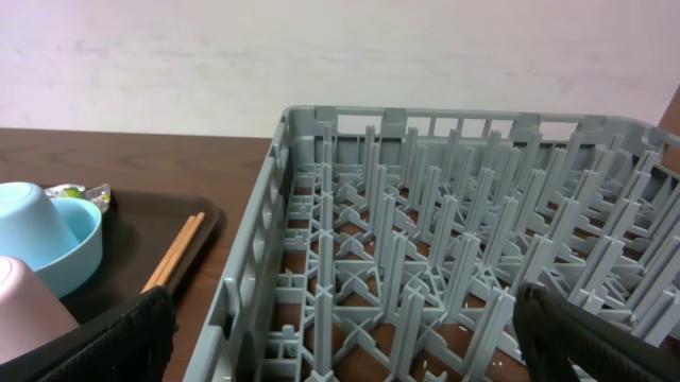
[request] To slide the light blue cup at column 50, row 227 away from the centre of the photo, which side of it should I push, right or left?
[reply] right
[request] Which way should the camera pan to bring the light blue cup to the centre of the view, right or left?
[reply] left
